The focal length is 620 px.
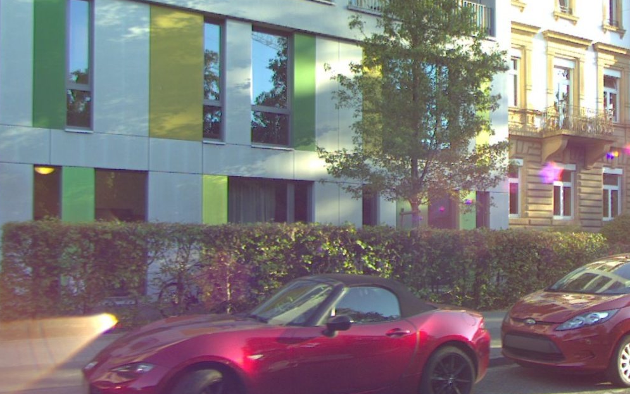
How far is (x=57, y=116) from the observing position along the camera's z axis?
46.0 feet

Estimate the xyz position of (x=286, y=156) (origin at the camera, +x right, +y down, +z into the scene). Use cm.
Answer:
(-70, -100, 1628)

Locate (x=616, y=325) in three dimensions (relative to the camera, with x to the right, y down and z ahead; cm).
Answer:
(333, 137, 659)

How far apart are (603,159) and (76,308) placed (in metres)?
20.9

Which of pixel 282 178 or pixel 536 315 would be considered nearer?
pixel 536 315

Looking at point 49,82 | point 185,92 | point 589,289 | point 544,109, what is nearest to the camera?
point 589,289

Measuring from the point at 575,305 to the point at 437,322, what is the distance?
2.19 metres

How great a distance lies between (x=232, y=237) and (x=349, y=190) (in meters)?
6.30

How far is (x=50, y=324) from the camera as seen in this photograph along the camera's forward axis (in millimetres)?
9654

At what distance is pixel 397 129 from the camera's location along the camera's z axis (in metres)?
13.1

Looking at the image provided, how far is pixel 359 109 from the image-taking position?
15726mm

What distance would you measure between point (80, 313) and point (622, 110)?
22.1 m

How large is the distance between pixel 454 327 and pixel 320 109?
37.6 feet

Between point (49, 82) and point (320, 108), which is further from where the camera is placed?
point (320, 108)

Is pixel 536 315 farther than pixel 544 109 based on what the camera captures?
No

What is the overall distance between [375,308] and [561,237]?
10.7 m

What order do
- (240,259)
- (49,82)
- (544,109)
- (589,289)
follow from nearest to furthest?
(589,289), (240,259), (49,82), (544,109)

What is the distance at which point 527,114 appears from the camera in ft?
72.5

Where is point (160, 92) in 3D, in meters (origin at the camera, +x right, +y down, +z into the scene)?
(-3.54, -2.32, 14.94)

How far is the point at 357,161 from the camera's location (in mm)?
14546

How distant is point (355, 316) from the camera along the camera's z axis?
5.38m

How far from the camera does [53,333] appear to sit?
887 cm

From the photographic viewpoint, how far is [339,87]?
14737 mm
